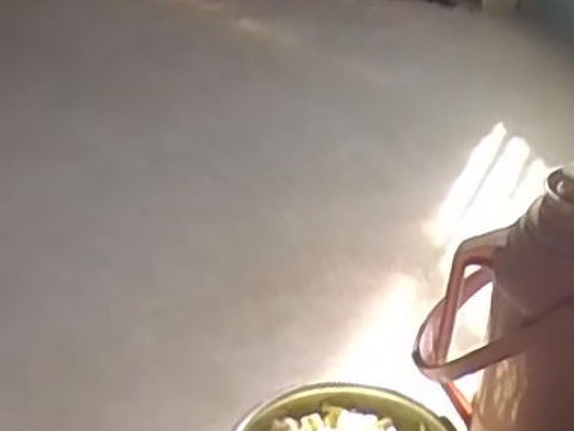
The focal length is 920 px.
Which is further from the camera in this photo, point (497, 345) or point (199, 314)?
point (199, 314)

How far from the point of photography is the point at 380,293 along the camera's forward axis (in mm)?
1264

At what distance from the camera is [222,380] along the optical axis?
3.707 feet

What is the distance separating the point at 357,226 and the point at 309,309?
233mm

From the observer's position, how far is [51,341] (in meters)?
1.130

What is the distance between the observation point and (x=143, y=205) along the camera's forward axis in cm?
139.4

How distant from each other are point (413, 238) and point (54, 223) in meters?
0.534

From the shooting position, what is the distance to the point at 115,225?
137.7 centimetres

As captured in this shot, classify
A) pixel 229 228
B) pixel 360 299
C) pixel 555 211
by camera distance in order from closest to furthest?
pixel 555 211
pixel 360 299
pixel 229 228

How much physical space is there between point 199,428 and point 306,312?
0.727ft

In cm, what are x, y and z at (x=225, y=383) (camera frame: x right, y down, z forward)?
(-7.5, 20.5, 112.8)

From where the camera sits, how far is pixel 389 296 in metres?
1.255

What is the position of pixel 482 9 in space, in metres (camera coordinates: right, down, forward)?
(0.459, -0.483, 2.130)

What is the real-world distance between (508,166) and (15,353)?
85.4 cm

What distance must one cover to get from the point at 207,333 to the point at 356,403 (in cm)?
25.0

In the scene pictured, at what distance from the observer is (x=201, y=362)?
1136 millimetres

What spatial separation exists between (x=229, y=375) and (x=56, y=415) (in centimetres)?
20.5

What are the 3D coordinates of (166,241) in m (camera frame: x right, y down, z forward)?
(-0.181, 0.040, 1.411)

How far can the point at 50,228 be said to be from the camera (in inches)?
55.63

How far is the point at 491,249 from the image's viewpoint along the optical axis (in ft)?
2.767

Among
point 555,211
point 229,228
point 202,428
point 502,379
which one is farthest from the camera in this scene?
point 229,228

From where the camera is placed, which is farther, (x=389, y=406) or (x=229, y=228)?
(x=229, y=228)
